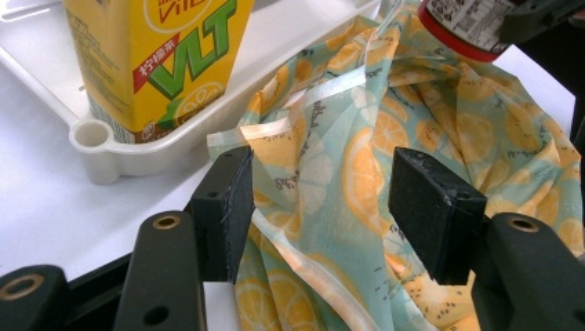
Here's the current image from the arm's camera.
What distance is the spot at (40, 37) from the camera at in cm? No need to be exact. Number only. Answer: 18
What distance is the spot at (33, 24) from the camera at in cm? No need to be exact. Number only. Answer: 18
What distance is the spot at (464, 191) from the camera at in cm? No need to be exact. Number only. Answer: 7
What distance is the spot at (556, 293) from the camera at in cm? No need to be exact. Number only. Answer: 5
